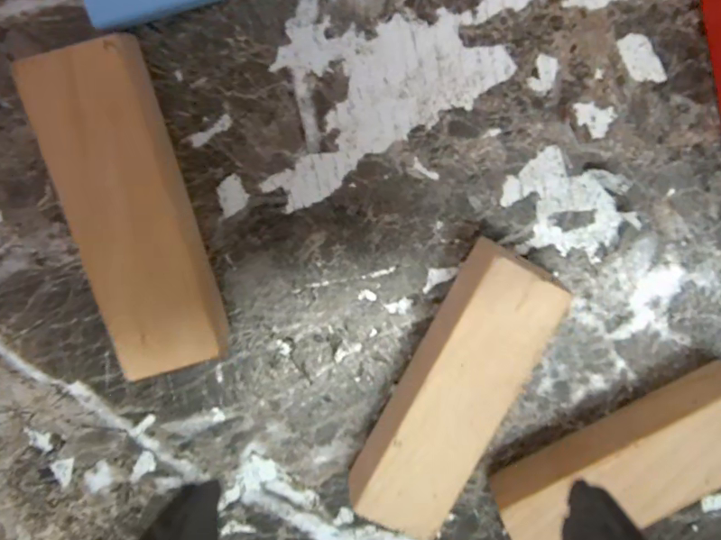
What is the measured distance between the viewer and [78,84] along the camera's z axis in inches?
5.23

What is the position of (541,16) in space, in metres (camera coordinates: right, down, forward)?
(0.046, -0.060, 0.144)

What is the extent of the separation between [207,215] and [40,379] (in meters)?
0.06

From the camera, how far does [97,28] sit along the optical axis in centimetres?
13.0

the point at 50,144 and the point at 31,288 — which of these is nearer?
the point at 50,144

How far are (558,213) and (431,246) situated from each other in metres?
0.04

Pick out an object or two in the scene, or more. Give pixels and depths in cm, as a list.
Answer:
- tan brick (120, 208): 14.2 cm

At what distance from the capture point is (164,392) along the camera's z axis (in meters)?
0.17

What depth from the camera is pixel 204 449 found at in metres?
0.18

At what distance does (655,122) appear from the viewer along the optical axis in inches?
6.02

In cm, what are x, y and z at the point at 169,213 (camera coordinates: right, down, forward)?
(-4.4, -1.3, 14.3)

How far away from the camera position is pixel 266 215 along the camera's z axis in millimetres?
158

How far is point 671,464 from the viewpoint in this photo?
168 millimetres

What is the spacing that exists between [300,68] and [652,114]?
0.09 meters

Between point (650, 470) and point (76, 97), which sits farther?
point (650, 470)

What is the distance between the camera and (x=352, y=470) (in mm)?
176

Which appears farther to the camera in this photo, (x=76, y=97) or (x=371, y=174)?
(x=371, y=174)

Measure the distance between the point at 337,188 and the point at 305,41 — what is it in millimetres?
36
